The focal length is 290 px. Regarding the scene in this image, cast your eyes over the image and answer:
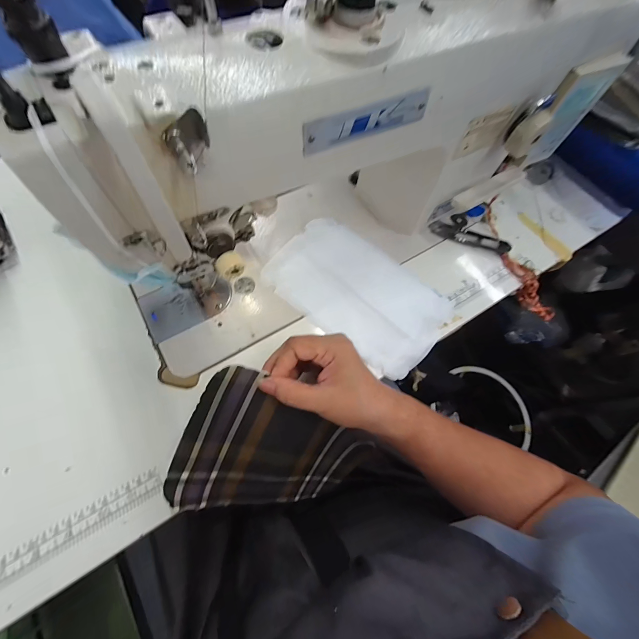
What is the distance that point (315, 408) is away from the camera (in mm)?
250

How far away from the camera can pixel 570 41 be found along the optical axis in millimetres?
252

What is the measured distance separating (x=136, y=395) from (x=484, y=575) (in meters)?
0.322

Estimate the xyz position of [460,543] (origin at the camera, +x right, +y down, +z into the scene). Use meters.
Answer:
(0.103, 0.163, 0.212)

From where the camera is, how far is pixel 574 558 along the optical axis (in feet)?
0.582

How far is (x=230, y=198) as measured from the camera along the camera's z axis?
208 mm

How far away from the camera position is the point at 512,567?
181 millimetres

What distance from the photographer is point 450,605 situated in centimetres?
16.9

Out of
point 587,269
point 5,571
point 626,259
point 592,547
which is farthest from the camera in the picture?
point 587,269

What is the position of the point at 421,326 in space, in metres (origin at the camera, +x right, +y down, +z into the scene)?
(0.121, 0.008, 0.344)

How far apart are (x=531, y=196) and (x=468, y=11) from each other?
11.81 inches

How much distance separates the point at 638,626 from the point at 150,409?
372 mm

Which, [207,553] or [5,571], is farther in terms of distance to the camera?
[207,553]

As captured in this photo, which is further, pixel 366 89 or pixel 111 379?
pixel 111 379

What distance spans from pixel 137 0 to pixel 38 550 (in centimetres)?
151.9

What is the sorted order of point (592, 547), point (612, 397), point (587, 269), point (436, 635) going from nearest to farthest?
point (436, 635)
point (592, 547)
point (587, 269)
point (612, 397)

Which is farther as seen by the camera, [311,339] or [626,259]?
[626,259]

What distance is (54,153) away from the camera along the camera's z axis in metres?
0.138

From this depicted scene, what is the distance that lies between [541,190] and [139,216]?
53.4 centimetres

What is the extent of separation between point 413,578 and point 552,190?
0.553 metres

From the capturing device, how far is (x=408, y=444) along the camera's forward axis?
0.264 m

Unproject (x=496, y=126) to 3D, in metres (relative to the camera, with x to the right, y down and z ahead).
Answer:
(0.179, -0.194, 0.292)

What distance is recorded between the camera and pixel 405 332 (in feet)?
1.124
